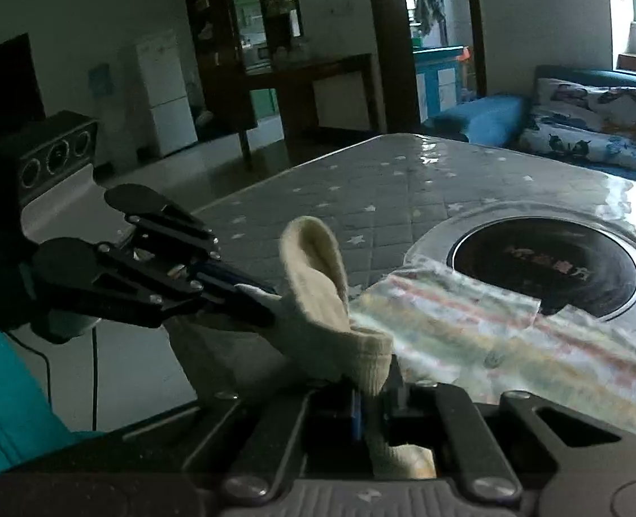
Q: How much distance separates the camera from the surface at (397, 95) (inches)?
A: 113.2 inches
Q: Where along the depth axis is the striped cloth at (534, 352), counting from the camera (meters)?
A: 0.305 meters
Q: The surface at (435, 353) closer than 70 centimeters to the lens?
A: yep
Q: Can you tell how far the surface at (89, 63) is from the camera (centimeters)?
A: 399.7 centimeters
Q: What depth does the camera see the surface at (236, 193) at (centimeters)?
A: 82.1 centimeters
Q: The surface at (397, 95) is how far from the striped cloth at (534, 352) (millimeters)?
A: 2895 millimeters
